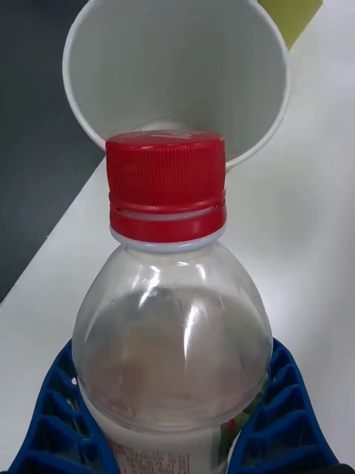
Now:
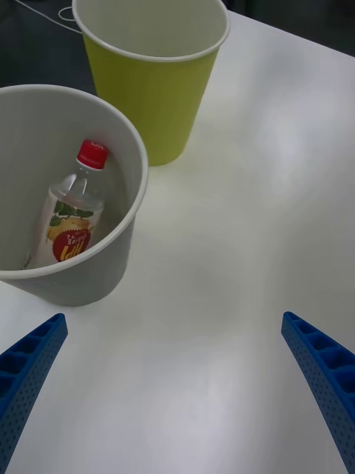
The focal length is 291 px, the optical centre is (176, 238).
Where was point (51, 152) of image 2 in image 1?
[170, 48]
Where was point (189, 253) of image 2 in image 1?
[274, 173]
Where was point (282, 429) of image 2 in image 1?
[332, 336]
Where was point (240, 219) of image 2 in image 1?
[330, 145]
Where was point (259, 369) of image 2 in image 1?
[322, 287]
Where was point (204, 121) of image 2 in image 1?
[310, 24]
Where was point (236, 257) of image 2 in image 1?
[318, 183]
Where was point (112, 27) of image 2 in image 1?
out of view
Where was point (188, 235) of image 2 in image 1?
[275, 154]
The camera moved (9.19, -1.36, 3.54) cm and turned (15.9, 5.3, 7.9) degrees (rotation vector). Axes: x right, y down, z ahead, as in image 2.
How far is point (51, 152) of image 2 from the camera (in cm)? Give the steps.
Same point in image 1: (170, 48)
Lens distortion: small
Corrected for the turn = (170, 48) rotated by (-15.9, -5.3, -7.9) degrees = (127, 150)
Shift in x = 127 - 51 = 76 px
Pixels from centre = 127 - 176 = -49 px
Depth = (focal length · move right - pixels from centre · move ahead) / shift = (291 · 9.19 - (-49) · 3.54) / 76 = (2674.29 - (-173.46)) / 76 = 2847.75 / 76 = 37.5 cm
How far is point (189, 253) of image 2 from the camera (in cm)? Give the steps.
Same point in image 1: (274, 173)
Lens distortion: small
Corrected for the turn = (274, 173) rotated by (-15.9, -5.3, -7.9) degrees = (239, 245)
Shift in x = 239 - 189 = 50 px
Pixels from centre = 239 - 176 = 63 px
Depth = (focal length · move right - pixels from centre · move ahead) / shift = (291 · 9.19 - 63 · 3.54) / 50 = (2674.29 - 223.02) / 50 = 2451.27 / 50 = 49.0 cm
